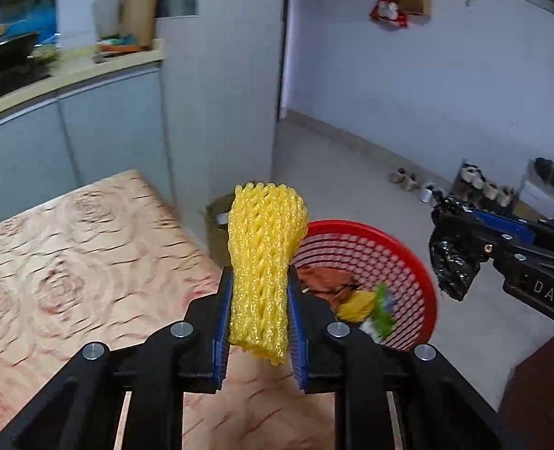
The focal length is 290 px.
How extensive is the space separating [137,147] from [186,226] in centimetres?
46.2

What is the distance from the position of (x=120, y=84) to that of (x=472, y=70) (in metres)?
1.797

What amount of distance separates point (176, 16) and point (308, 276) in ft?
2.745

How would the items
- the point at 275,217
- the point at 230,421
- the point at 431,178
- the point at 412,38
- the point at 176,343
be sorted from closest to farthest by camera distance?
the point at 176,343 < the point at 275,217 < the point at 230,421 < the point at 412,38 < the point at 431,178

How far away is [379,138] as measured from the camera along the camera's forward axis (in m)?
1.924

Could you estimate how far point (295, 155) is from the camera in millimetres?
1892

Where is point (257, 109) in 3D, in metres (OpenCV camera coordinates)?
(-0.063, -0.406, 0.951)

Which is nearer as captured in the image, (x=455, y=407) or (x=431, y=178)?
(x=455, y=407)

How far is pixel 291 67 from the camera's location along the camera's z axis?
209.6cm

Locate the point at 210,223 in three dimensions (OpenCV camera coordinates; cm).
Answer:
(-24.9, -0.3, 106.1)

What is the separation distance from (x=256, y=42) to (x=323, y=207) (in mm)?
924

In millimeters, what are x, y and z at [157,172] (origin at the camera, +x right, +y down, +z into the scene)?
(-486, -213, 1091)

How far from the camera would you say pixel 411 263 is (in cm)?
33.5

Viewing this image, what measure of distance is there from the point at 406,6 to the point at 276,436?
1921 millimetres

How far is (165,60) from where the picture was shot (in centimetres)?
80.8

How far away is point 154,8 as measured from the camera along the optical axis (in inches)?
27.38

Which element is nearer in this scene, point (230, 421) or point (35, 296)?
point (230, 421)

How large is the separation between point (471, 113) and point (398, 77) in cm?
53.6

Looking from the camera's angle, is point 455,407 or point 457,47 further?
point 457,47

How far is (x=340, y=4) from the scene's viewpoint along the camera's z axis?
152.6 centimetres

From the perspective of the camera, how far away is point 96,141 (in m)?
0.805

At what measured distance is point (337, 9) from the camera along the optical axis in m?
1.568

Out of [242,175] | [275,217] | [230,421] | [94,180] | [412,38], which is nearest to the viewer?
[275,217]
